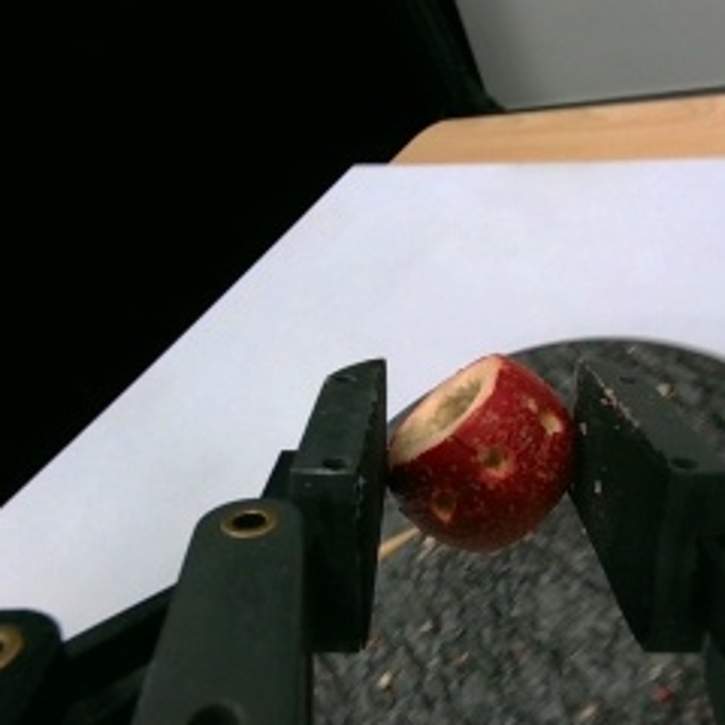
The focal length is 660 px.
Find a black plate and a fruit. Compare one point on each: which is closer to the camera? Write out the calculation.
Black plate: pixel (505, 644), depth ≈ 21.5 cm
Fruit: pixel (481, 439), depth ≈ 8.6 cm
Depths: 8.6 < 21.5
Closer to the camera: fruit
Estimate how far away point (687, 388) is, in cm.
23.6
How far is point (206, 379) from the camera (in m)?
0.466
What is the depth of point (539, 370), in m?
0.277
